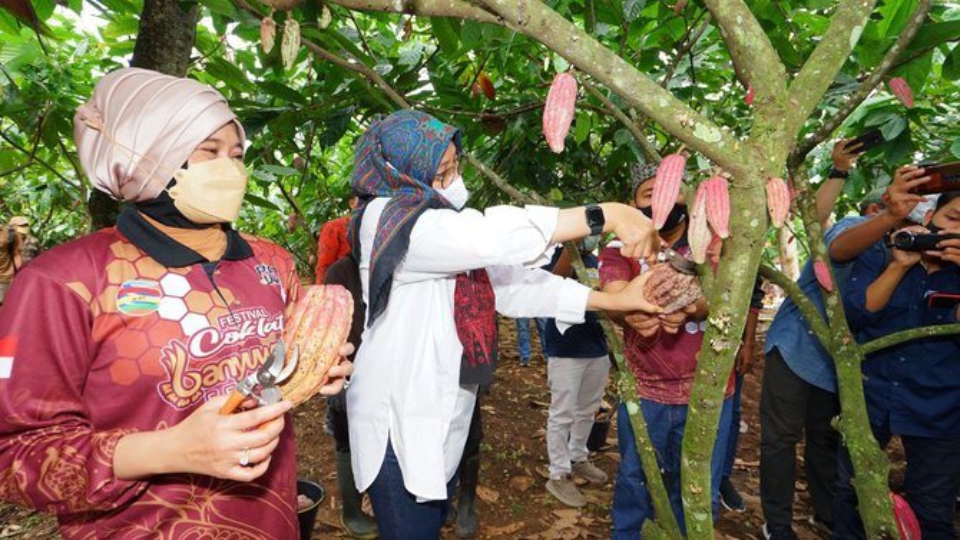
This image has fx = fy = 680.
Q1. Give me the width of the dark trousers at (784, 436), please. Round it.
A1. ~0.3 meters.

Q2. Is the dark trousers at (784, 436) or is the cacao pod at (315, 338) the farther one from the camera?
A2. The dark trousers.

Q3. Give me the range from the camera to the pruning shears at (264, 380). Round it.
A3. ~1.2 meters.

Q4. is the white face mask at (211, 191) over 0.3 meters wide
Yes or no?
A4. No.

